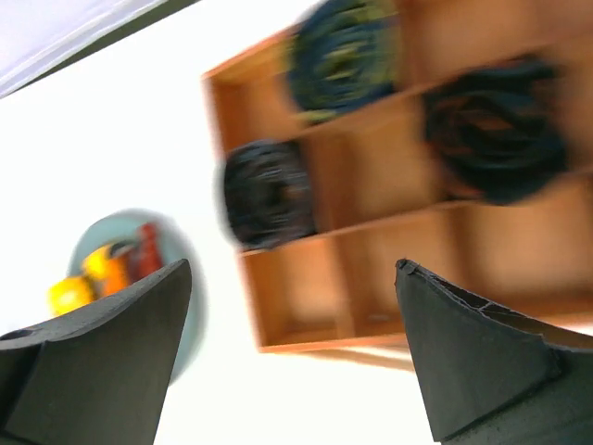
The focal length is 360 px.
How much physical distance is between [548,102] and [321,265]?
20.5 cm

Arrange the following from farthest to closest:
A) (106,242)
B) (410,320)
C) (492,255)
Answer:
(106,242) > (492,255) > (410,320)

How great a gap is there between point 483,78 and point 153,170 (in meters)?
0.36

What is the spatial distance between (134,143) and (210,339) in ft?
0.84

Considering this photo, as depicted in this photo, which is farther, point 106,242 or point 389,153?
point 106,242

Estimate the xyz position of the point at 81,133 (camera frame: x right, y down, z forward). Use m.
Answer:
(-0.296, -0.123, 0.492)

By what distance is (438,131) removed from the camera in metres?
0.25

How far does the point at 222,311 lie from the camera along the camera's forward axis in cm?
39.1

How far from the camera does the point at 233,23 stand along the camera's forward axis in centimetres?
37.5

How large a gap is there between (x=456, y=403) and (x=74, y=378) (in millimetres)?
90

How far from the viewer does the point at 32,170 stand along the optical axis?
1.789ft

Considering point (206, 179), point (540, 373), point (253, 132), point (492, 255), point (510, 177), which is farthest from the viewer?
point (206, 179)

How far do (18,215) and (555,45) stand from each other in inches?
27.34

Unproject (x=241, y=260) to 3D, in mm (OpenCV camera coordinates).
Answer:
(-49, 33, 326)

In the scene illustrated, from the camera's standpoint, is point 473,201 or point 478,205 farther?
point 478,205

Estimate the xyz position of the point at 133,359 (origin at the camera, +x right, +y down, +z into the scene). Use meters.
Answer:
(-0.043, 0.036, 0.096)

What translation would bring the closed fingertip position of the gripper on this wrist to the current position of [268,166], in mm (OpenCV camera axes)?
(-21, -64, 146)

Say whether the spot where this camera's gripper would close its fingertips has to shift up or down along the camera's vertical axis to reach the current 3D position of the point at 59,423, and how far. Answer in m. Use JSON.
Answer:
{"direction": "down", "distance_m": 0.021}

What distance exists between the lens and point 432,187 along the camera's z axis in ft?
0.88

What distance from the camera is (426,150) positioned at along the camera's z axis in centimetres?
25.6

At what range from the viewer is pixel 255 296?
324 mm

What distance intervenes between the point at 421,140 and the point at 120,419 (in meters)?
0.24

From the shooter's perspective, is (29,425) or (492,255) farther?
(492,255)

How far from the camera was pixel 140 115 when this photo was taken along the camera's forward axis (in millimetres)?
440

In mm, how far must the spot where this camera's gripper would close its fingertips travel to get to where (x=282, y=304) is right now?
200

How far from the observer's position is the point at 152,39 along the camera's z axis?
0.43 metres

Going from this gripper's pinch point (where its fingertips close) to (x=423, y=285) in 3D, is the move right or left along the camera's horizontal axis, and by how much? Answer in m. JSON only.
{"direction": "right", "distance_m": 0.043}
